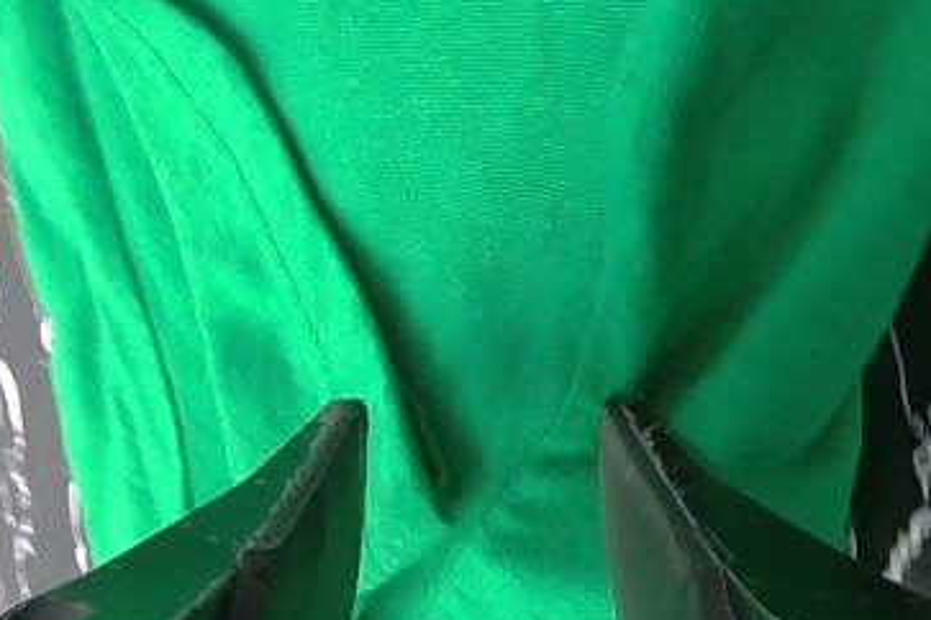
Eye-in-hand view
How far past the fingertips, in the pointing direction, is the green fabric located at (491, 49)? Use a full sentence. Counting only the direction the gripper points, the green fabric is ahead of the jaw tips by 3.4 centimetres.
